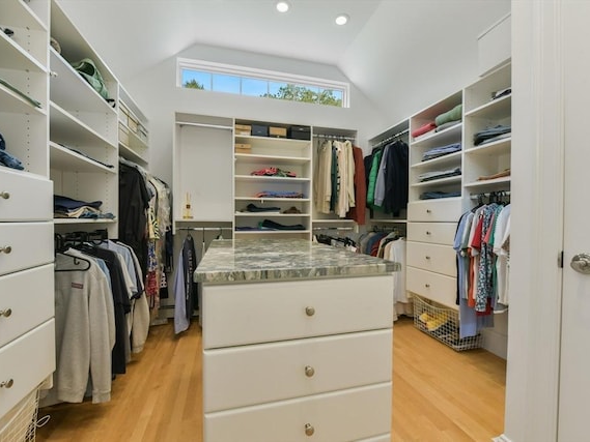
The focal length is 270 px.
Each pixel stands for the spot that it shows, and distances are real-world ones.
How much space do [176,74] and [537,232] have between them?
3.49 metres

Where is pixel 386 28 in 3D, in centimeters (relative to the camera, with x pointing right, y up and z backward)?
(89, 188, -263)

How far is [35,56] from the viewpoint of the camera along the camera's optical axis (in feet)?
4.11

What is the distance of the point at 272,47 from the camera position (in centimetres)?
311

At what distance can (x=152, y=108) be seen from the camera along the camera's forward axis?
9.93ft

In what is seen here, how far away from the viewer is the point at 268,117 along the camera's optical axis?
3338 mm

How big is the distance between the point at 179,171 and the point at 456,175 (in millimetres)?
2758

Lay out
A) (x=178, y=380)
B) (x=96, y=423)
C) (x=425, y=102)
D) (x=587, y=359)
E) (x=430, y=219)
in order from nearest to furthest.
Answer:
(x=587, y=359) → (x=96, y=423) → (x=178, y=380) → (x=430, y=219) → (x=425, y=102)

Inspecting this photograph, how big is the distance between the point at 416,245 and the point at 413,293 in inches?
19.7

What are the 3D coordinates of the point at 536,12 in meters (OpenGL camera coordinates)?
(1.00, 0.87, -1.13)

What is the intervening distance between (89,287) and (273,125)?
229 centimetres

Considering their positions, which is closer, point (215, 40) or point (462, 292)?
point (462, 292)

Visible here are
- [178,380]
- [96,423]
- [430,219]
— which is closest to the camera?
[96,423]

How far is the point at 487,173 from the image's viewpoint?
2.25m

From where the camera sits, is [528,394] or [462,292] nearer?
[528,394]

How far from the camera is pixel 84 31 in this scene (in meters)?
1.91

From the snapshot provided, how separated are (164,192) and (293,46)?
7.13ft

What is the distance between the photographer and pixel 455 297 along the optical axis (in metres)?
2.19

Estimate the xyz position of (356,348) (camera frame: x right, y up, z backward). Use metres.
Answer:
(0.22, -0.45, -0.97)

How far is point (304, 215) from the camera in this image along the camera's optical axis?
309 centimetres

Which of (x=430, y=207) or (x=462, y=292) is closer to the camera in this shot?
(x=462, y=292)

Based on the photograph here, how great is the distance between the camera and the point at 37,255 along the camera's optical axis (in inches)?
45.4

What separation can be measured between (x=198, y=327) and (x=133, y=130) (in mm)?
1992
